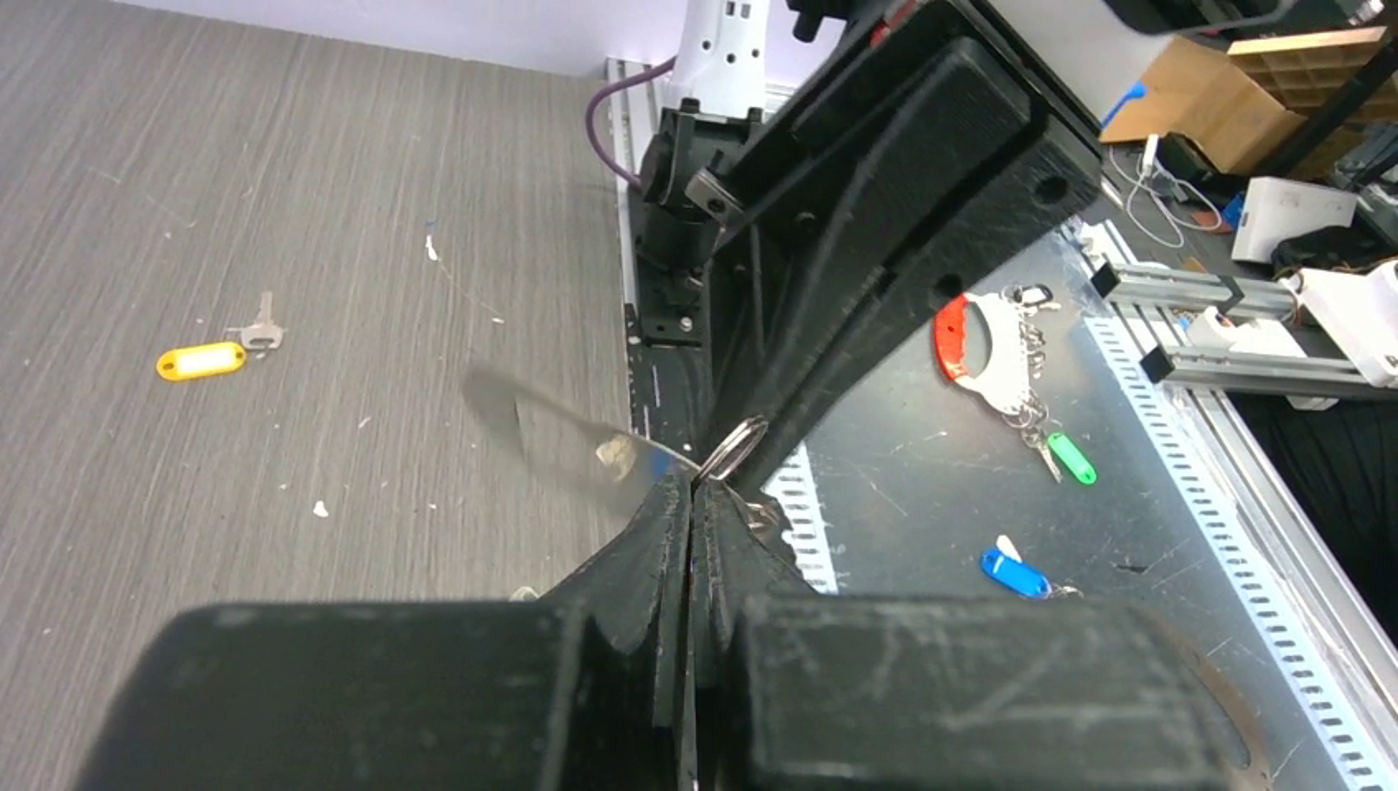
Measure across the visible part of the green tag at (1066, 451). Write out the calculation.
Physical span ≈ 4.8 cm
Edge pixels: (1052, 435), (1093, 482)
Span in the image = √((1093 − 1052)² + (482 − 435)²) = 62 px
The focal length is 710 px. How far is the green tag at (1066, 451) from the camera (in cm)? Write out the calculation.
Distance = focal length × physical span / span in the image = 710 × 4.8 / 62 = 55.0 cm
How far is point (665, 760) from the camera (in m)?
0.067
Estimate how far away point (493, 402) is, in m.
0.490
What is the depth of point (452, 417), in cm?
47.7
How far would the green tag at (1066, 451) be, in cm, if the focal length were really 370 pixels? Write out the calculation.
Distance = focal length × physical span / span in the image = 370 × 4.8 / 62 = 28.6 cm
